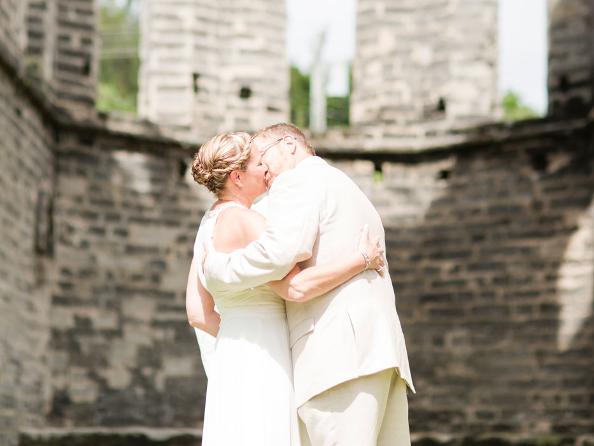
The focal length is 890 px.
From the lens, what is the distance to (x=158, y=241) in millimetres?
9388

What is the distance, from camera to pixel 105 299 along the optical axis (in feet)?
29.8

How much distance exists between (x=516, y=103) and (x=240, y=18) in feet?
67.7

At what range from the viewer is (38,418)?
8455 mm

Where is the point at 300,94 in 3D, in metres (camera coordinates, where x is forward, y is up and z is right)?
(30.34, 4.40, 0.13)

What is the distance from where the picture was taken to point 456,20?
9.79m

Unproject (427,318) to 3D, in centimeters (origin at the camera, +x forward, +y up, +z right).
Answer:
(939, -102, 139)

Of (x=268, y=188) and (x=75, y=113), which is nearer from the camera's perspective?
(x=268, y=188)

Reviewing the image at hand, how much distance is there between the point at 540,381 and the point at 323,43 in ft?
64.9

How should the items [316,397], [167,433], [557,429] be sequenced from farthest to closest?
[557,429] → [167,433] → [316,397]

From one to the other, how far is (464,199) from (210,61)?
3187 millimetres

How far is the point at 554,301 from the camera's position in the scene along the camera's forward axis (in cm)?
889

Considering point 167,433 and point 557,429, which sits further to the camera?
point 557,429

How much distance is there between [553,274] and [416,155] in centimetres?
199

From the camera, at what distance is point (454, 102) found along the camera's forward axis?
31.7 feet

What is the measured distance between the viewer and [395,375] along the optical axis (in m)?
2.98

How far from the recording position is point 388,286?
306cm

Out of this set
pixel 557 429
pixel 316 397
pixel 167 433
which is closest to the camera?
pixel 316 397

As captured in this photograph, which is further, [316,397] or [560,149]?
[560,149]

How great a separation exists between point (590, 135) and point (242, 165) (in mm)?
6646

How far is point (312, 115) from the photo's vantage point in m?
26.5

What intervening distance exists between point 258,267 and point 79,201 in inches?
262

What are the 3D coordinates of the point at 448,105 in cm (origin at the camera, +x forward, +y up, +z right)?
(967, 129, 166)
